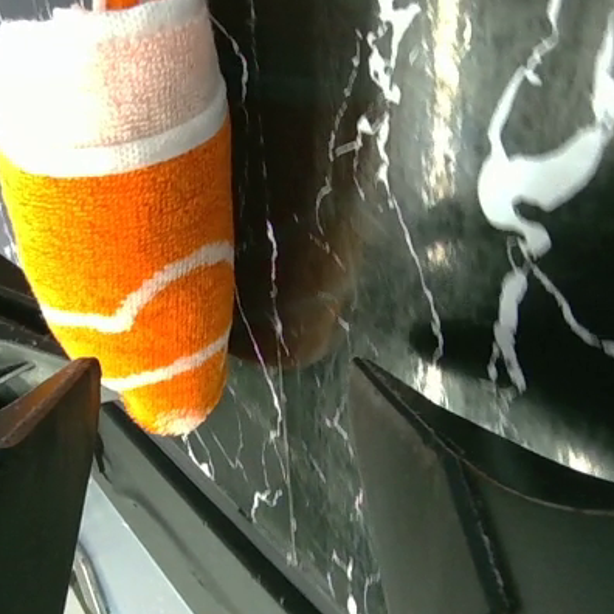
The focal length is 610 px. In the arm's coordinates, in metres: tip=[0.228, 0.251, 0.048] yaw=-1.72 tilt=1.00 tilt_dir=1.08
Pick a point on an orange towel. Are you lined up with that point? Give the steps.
Orange towel: pixel (107, 92)
Where the gripper would land, going straight down: (338, 317)
Error right in the image ~ -0.035 m
Error up in the image ~ 0.060 m
Image right, in the arm's axes = (cos(yaw), sin(yaw)) = (cos(-1.72), sin(-1.72)) = (-0.149, -0.989)
Image up, in the arm's axes = (-sin(yaw), cos(yaw)) = (0.989, -0.149)
Move = error right * image right + error up * image up = -0.035 * (-0.149, -0.989) + 0.060 * (0.989, -0.149) = (0.065, 0.026) m
Goal = tip + move = (0.228, 0.251) + (0.065, 0.026) = (0.293, 0.277) m
Distance to move = sqrt(0.065**2 + 0.026**2) = 0.070 m
Lined up (within 0.02 m)? 0.070 >= 0.02, so no
